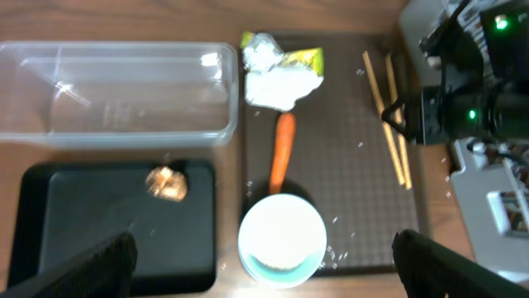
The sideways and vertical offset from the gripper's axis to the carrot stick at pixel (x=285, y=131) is 30 mm right and 87 mm down.
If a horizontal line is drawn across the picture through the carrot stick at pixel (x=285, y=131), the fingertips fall below it.
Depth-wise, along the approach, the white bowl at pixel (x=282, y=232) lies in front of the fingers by 232 mm.
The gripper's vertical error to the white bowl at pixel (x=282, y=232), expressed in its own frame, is 212 mm down.
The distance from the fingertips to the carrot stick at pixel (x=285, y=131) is 332 mm.
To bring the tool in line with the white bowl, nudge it right.
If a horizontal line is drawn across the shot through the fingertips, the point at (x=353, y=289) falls below it.
